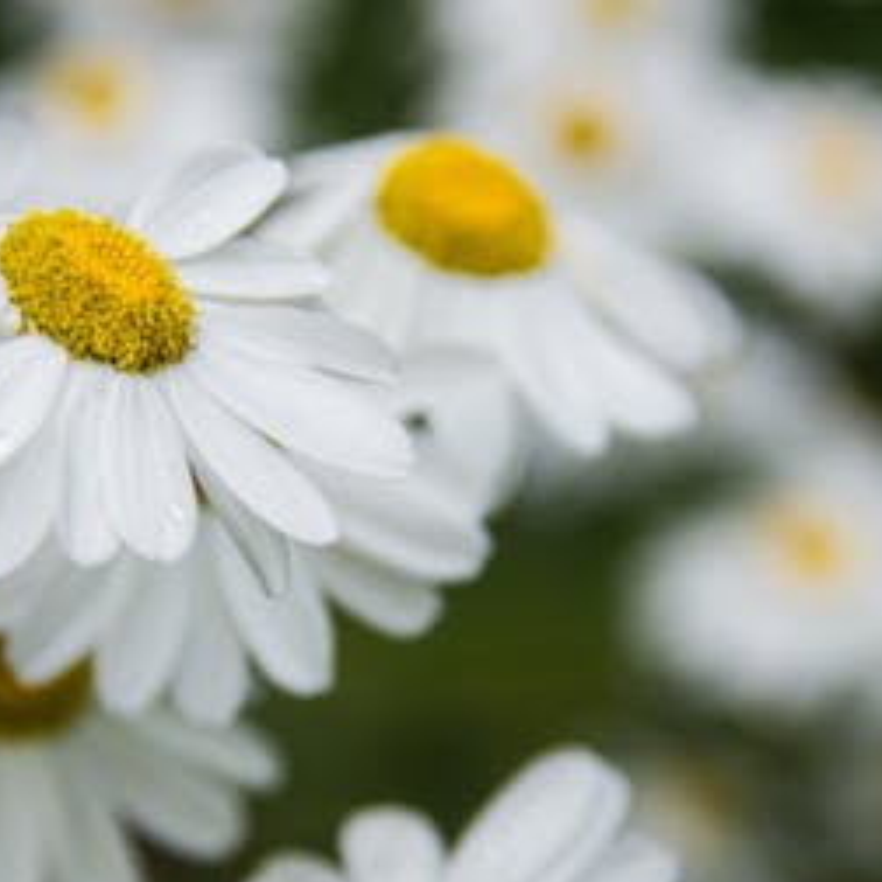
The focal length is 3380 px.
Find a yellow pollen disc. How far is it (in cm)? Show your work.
Pixel: (96, 288)
Opposite edges: (5, 236), (187, 348)
Span in the image = sqrt((187 - 5)**2 + (348 - 236)**2) = 214 px
Physical span ~ 1.3 cm
Distance from the camera = focal length * physical span / span in the image = 3380 * 1.3 / 214 = 20.5 cm
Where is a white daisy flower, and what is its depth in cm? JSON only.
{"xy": [120, 372], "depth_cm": 19.7}
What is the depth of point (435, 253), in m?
0.239
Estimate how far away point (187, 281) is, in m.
0.204
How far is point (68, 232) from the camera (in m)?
0.201
